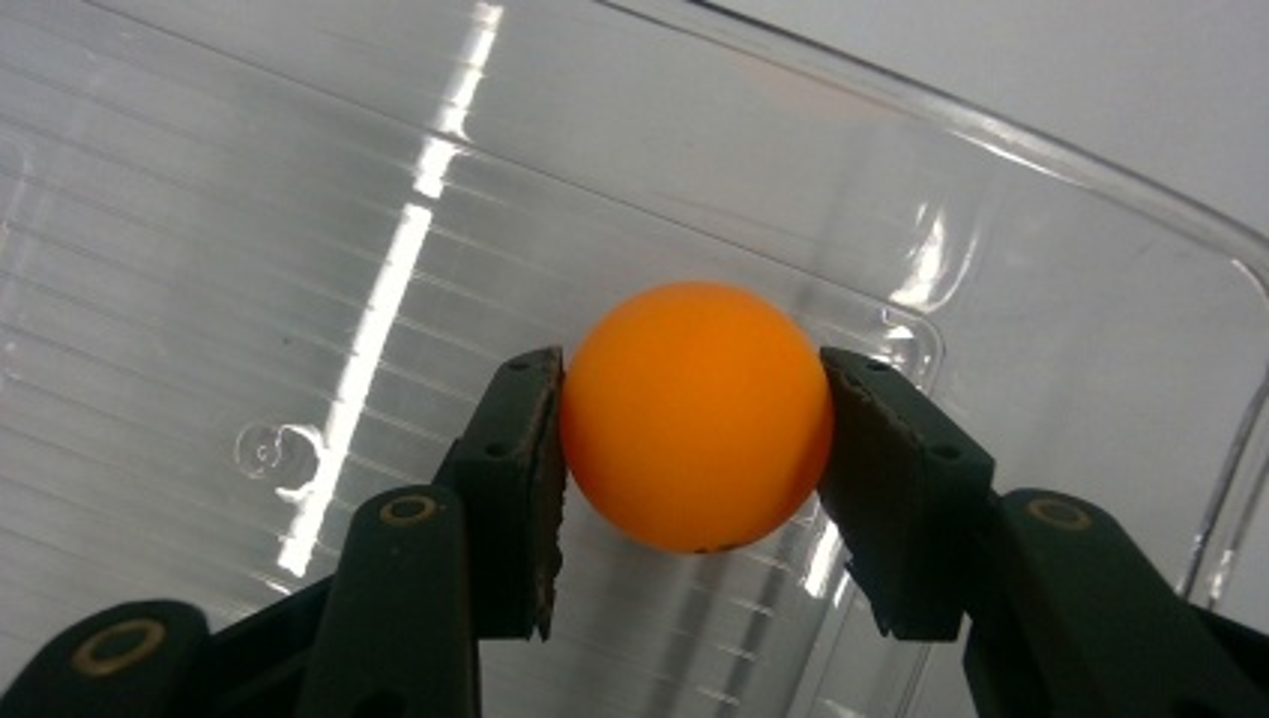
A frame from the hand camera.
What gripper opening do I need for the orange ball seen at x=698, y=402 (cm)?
Approximately 4 cm.
